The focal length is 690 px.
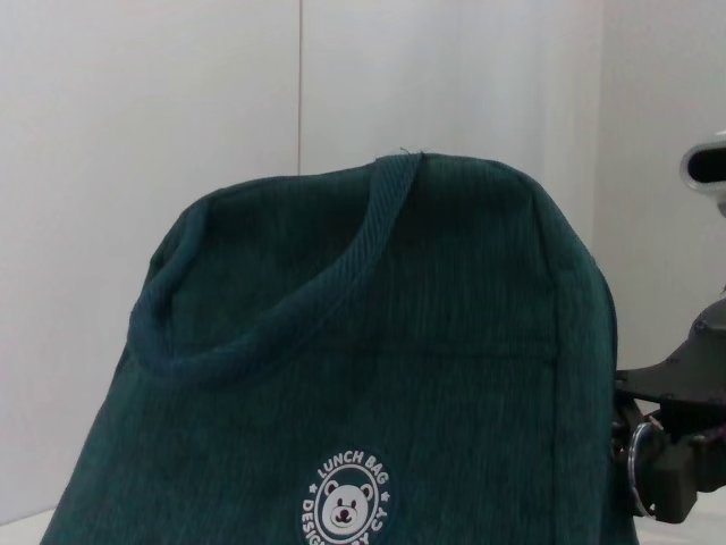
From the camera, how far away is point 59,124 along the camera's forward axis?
46.2 centimetres

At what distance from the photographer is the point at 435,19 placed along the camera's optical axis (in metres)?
0.894

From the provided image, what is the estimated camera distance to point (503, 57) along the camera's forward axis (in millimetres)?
1092

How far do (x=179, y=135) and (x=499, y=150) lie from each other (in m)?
0.664

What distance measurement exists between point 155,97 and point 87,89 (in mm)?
59

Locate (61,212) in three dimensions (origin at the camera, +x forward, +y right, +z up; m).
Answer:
(0.466, -0.196, 0.042)

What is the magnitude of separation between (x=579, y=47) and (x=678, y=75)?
0.271 metres

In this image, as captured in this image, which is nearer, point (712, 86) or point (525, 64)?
point (525, 64)

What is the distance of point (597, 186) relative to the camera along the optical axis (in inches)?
63.87

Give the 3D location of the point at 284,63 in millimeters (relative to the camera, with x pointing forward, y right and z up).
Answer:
(648, -67, 199)

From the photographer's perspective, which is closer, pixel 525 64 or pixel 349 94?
pixel 349 94

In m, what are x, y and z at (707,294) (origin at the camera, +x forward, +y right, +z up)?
(1.510, 0.761, -0.041)

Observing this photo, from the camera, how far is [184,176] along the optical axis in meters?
0.553

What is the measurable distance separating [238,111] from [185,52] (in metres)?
0.070

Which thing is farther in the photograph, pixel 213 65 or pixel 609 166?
pixel 609 166

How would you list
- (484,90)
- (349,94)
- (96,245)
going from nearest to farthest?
(96,245), (349,94), (484,90)

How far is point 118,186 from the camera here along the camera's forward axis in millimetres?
503

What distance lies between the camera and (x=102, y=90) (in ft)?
1.602

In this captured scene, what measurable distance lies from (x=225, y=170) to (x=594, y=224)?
1.237 m

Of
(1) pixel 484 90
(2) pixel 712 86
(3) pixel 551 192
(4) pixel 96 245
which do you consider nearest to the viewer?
(4) pixel 96 245

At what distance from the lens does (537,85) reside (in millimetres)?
1229

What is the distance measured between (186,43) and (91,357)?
253mm

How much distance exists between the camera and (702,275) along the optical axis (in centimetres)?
151.6
